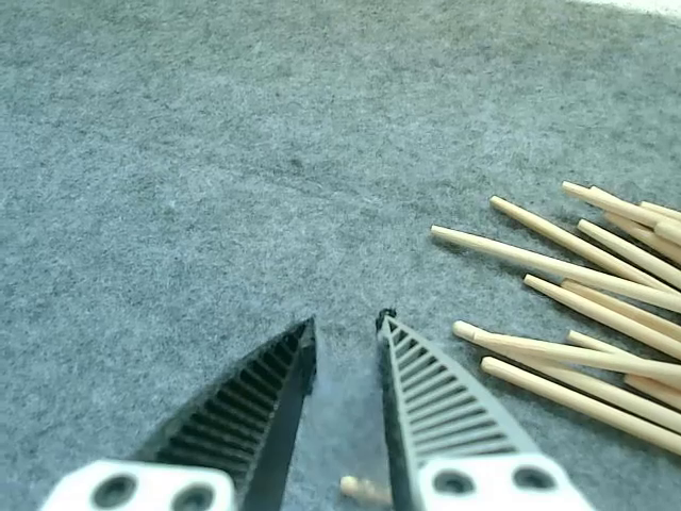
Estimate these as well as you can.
The point at (252,221) sits deeper in the scene than the point at (558,325), by 3.9 centimetres.
The scene depth at the point at (381,465) is 16.1 centimetres.
Between the point at (580,391) and the point at (470,422), the nearer to the camera turns out to be the point at (470,422).
The point at (580,72) sits 24.0 centimetres from the camera.
